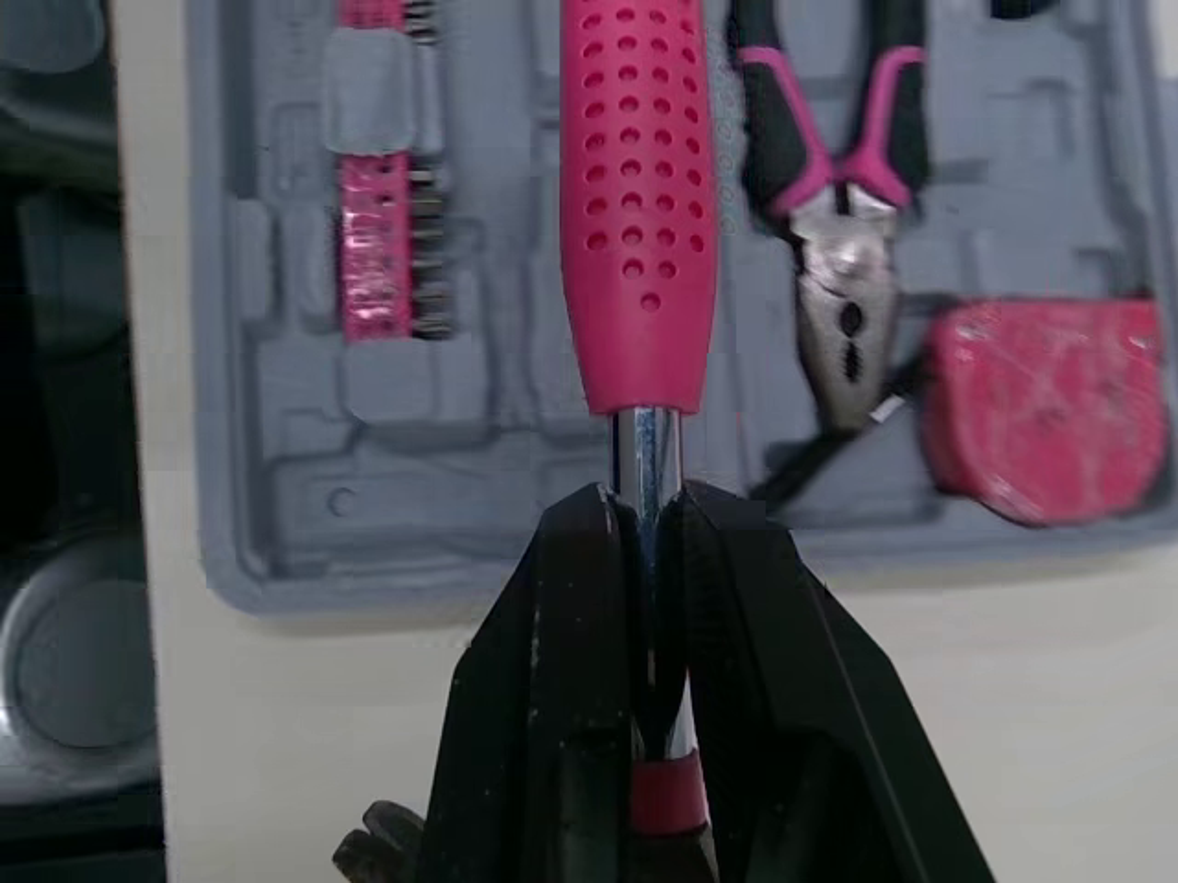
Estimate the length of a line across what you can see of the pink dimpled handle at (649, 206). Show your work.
Physical size ≈ 2.2 cm
Edge pixels: (562, 206), (715, 206)
Size in the image = 715 − 562 = 153 px
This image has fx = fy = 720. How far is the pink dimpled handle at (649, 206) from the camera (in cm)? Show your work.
Depth = focal length × physical size / size in the image = 720 × 2.2 / 153 = 10.4 cm
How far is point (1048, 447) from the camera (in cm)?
17.2
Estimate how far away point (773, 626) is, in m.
0.065
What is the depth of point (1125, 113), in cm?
18.5
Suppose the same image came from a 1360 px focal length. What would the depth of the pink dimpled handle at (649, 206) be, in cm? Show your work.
Depth = focal length × physical size / size in the image = 1360 × 2.2 / 153 = 19.6 cm
